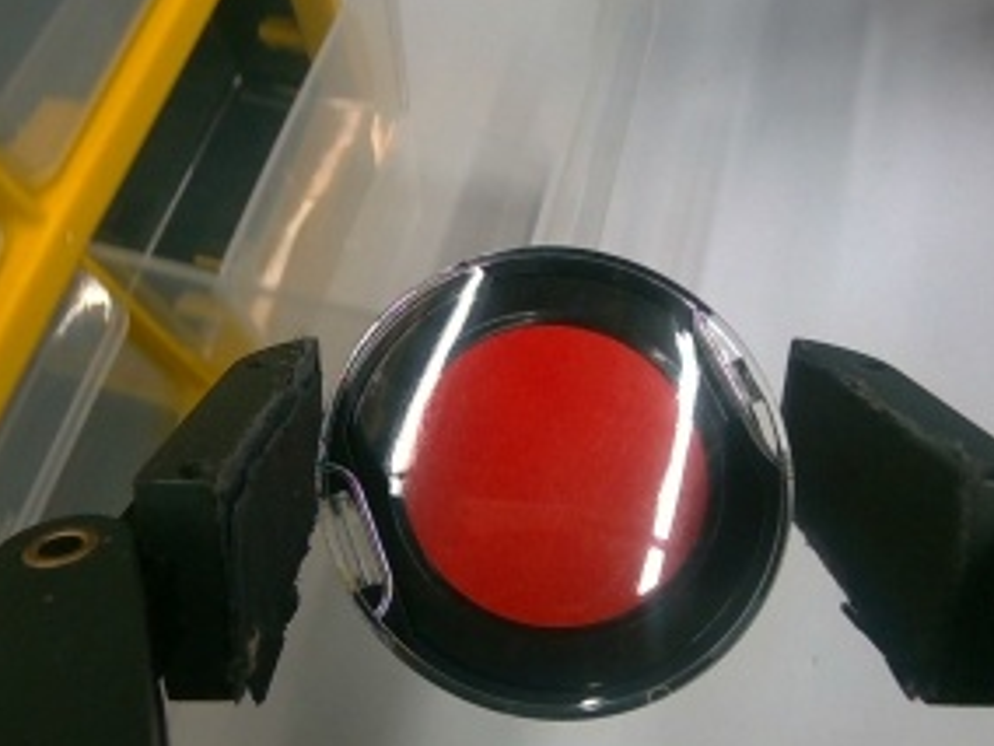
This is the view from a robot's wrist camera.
Say the depth of the round red-centred case. Tell me briefly. Approximately 8.8 centimeters.
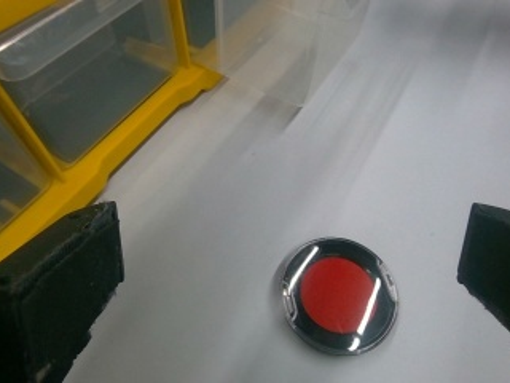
Say the depth of the disc. Tell me briefly. Approximately 18.4 centimeters.
